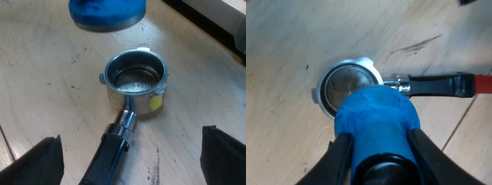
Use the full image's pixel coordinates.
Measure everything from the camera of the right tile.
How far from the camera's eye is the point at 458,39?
0.266m

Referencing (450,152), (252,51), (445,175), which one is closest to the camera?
(445,175)

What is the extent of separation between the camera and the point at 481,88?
246mm

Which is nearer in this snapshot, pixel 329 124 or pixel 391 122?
pixel 391 122

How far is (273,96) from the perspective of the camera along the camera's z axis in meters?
0.225

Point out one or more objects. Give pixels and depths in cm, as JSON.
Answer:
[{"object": "blue tamper", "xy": [376, 112], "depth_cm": 11.9}, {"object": "worktop", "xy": [284, 38], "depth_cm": 22.5}]

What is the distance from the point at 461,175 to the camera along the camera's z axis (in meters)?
0.080

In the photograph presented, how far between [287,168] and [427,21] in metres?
0.211

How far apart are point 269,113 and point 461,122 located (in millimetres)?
208

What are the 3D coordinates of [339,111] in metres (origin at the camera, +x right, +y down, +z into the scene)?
(-0.019, 0.007, 0.132)

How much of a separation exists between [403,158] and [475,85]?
0.188 metres

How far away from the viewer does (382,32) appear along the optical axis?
0.246 metres

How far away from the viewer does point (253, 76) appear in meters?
0.220

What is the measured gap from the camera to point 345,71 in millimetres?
212

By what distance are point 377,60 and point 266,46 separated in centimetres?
10.9

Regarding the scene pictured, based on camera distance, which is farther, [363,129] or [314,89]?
[314,89]

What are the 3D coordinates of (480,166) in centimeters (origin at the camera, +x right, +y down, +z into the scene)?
(13.0, 8.2, 28.4)

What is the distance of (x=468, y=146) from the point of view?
0.911 feet
